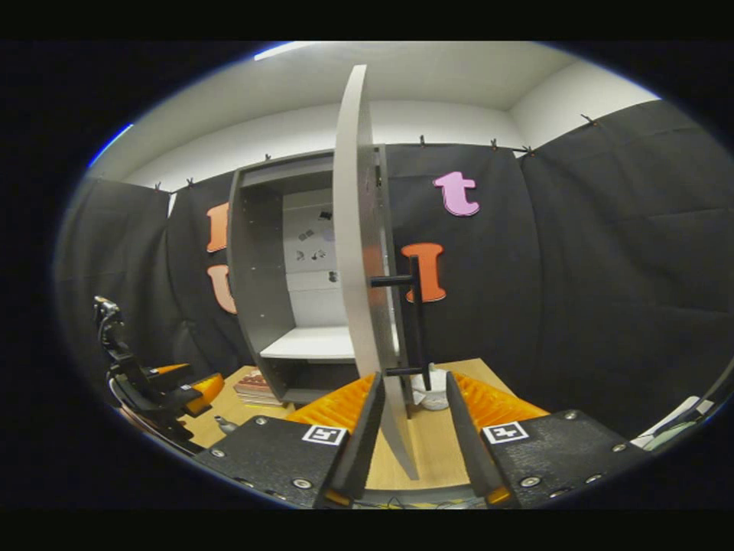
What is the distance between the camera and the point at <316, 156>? Approx. 535 mm.
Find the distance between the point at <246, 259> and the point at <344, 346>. Approx. 400 mm.
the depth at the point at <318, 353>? Approx. 585 mm.
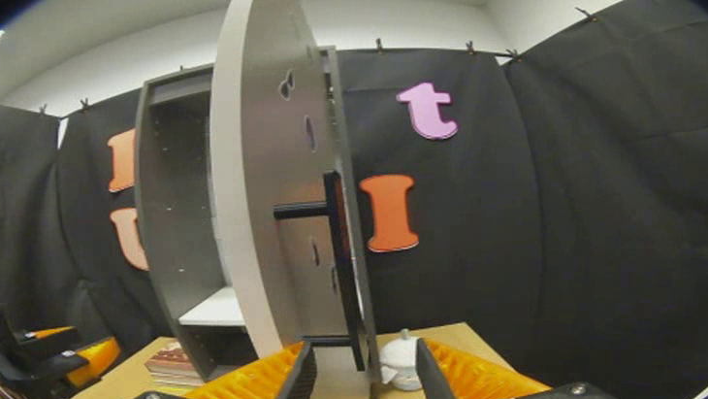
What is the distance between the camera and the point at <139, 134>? Approx. 435 mm.
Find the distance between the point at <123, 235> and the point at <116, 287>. Approx. 269 mm.
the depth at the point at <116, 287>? Approx. 846 mm.
